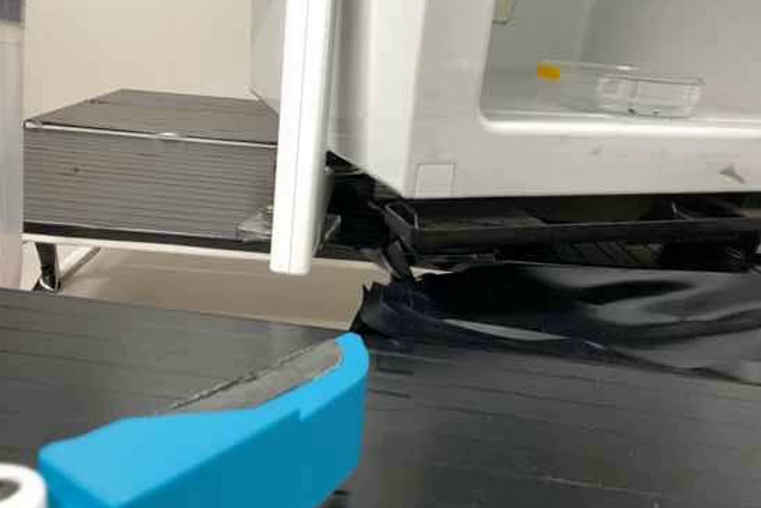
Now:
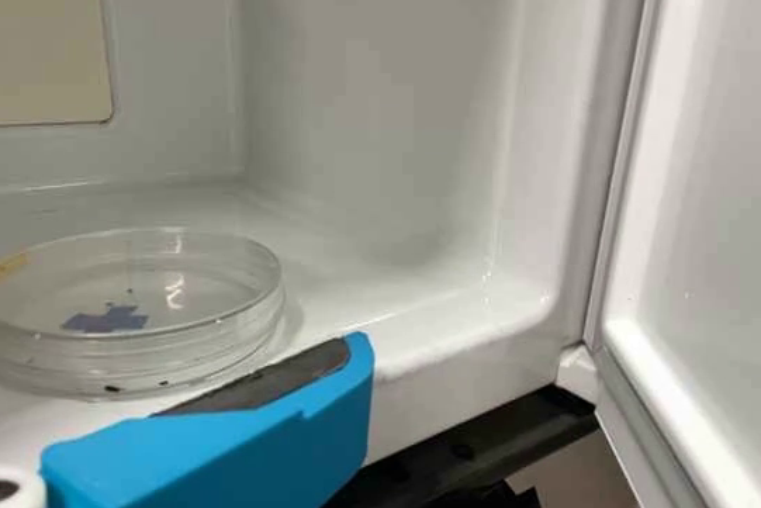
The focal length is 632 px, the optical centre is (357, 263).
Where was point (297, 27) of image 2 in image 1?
out of view
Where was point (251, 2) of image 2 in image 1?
out of view
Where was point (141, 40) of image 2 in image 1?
out of view
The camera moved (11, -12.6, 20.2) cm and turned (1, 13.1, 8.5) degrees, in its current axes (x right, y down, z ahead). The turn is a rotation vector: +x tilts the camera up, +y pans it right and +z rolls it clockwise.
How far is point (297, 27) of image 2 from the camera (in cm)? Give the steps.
Same point in image 1: out of view, so can't triangulate
Depth ≈ 32.5 cm
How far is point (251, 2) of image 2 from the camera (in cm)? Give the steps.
Same point in image 1: out of view, so can't triangulate
Depth ≈ 35.5 cm
